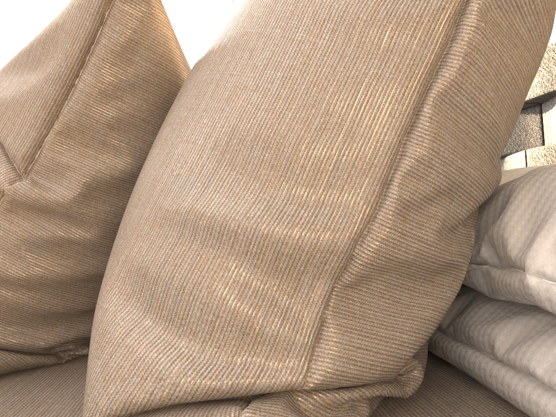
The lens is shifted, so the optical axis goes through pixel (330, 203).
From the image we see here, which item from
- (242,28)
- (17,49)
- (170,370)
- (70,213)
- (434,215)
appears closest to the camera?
(170,370)

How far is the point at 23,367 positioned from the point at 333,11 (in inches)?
19.2

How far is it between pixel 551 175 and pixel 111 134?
1.30ft

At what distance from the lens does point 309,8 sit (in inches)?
12.6

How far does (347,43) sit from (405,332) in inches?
7.6

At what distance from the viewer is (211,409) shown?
27 centimetres

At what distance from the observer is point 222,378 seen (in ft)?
0.91

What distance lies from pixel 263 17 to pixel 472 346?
31cm

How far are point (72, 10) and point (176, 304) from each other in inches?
12.0

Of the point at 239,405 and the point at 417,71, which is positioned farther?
the point at 417,71

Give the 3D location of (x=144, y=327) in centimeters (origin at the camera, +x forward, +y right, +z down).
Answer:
(30, -12, 8)

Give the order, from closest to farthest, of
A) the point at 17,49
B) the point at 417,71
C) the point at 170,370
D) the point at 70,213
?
the point at 170,370
the point at 417,71
the point at 70,213
the point at 17,49

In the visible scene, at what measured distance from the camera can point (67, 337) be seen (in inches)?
20.7

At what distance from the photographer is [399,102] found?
30cm

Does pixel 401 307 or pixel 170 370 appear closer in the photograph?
pixel 170 370

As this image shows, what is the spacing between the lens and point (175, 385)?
0.27m

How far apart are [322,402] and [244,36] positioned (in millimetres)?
255

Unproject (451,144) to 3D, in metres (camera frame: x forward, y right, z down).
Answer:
(0.31, 0.08, -0.04)

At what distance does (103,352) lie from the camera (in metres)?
0.29

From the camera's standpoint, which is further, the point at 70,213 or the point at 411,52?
the point at 70,213

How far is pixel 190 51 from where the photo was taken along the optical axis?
3.25 metres

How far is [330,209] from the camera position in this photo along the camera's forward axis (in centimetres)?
30

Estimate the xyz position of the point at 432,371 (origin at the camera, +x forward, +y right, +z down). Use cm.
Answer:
(43, 9, 15)
